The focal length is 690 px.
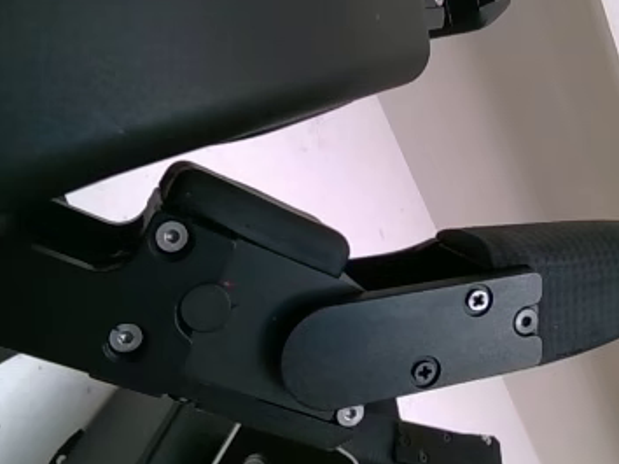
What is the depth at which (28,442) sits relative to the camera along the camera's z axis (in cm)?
20.2

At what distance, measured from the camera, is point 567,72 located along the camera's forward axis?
19.26 inches

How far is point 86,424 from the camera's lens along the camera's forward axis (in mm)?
224

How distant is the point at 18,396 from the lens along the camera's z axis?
20.4 centimetres

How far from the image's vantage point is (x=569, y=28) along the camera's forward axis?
0.47 m

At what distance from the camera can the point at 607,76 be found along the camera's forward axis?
471mm
